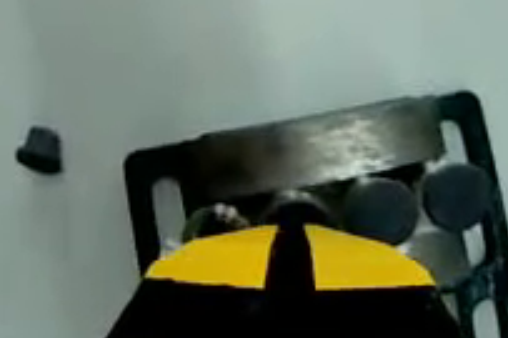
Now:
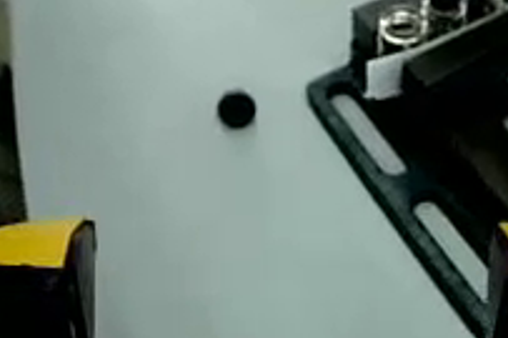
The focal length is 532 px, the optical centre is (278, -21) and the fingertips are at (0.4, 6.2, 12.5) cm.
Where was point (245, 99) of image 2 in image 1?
[54, 146]
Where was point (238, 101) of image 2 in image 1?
[46, 146]
